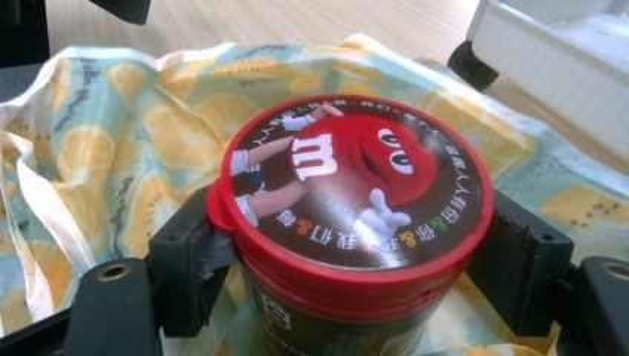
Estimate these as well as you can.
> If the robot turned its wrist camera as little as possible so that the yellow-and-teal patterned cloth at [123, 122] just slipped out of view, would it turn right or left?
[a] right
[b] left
a
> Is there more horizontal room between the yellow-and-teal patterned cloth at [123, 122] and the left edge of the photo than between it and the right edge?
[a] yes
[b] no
b
